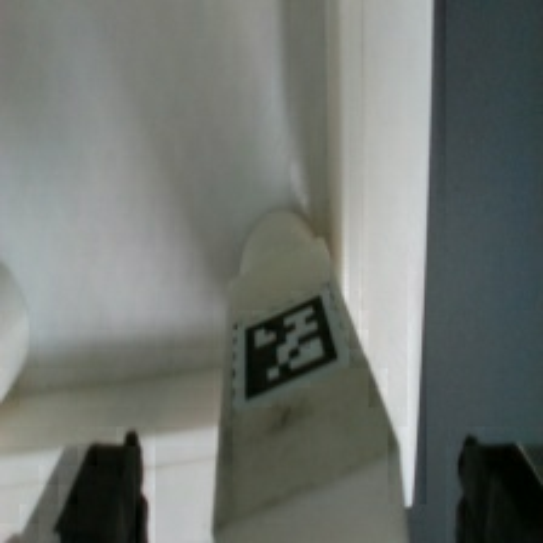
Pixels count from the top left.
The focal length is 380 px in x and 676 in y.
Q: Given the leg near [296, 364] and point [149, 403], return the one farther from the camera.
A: Point [149, 403].
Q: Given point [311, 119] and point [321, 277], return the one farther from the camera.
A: Point [311, 119].
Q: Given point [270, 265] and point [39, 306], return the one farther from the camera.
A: Point [39, 306].
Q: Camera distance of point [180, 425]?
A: Around 5.4 inches.
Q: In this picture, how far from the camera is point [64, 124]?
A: Around 5.3 inches.
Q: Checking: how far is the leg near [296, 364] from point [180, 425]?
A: Around 2.6 inches.
